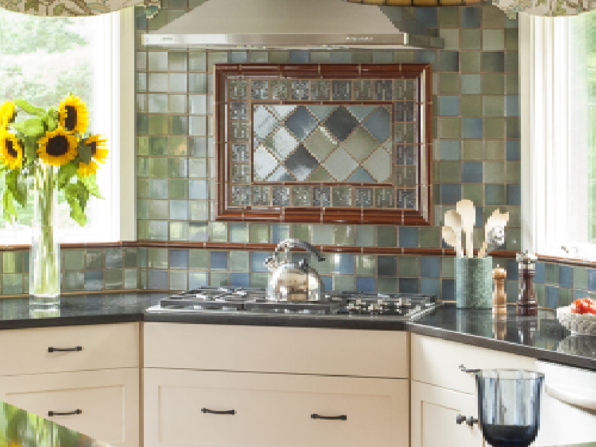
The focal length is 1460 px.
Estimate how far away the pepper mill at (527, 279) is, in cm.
487.1
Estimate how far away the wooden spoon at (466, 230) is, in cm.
507.8
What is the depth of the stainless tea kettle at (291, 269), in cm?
514.1
